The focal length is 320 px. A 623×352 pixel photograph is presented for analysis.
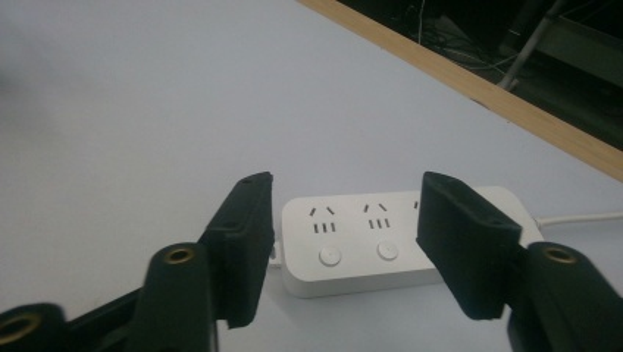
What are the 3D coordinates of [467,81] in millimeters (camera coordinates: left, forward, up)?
(-231, 467, 139)

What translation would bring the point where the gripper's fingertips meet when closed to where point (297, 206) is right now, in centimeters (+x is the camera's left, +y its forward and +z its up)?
(1.9, 12.8, -1.6)

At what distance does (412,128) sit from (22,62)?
1.454ft

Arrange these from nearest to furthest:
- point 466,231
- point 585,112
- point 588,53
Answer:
point 466,231 < point 588,53 < point 585,112

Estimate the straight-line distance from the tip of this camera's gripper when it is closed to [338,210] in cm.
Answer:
13.2

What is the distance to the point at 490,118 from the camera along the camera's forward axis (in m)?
0.387

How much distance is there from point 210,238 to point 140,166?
0.825 ft

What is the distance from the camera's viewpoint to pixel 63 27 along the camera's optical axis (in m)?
0.409

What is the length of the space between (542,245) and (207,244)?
0.241 feet

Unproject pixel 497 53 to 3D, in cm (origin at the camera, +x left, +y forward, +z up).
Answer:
(-98.9, 168.3, 65.0)

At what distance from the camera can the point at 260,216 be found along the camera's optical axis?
8.6 cm

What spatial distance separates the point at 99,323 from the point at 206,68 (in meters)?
0.375

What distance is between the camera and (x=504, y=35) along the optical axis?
1608 mm

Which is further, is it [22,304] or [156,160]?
[156,160]

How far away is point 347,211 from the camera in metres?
0.243

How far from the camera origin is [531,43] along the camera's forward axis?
1435mm

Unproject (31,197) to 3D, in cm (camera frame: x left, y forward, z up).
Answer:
(22.4, 25.4, -1.7)

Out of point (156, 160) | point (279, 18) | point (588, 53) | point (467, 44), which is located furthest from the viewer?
point (467, 44)

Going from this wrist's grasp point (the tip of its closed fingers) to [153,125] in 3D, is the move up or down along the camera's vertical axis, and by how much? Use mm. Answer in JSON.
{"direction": "up", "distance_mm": 57}

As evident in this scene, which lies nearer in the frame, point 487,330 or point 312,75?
point 487,330

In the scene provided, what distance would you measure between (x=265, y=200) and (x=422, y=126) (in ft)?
1.025

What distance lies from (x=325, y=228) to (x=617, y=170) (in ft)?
1.296

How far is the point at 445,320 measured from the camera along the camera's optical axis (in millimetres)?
231

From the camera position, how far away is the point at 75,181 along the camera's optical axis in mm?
268

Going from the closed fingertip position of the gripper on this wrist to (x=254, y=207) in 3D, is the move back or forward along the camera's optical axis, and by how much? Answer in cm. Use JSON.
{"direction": "back", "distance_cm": 2.9}

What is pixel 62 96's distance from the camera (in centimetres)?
32.9
